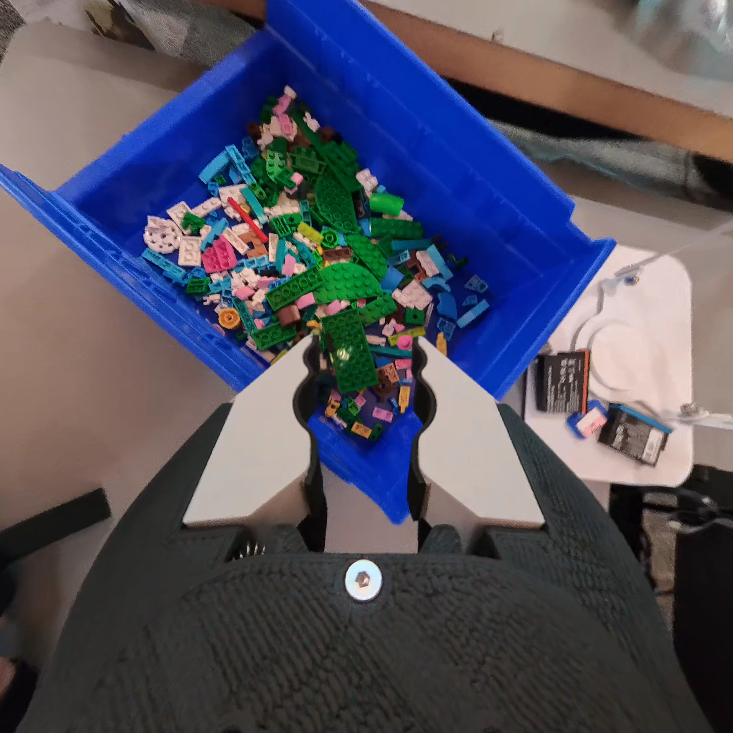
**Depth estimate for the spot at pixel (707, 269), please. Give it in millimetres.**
313 mm

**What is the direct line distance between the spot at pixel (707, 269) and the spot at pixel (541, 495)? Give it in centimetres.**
41.4 cm

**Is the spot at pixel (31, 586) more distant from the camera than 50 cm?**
No

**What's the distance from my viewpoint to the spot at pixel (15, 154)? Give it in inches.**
9.7 in

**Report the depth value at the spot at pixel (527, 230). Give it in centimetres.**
21.8 cm

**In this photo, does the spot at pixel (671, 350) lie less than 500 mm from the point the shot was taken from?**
Yes

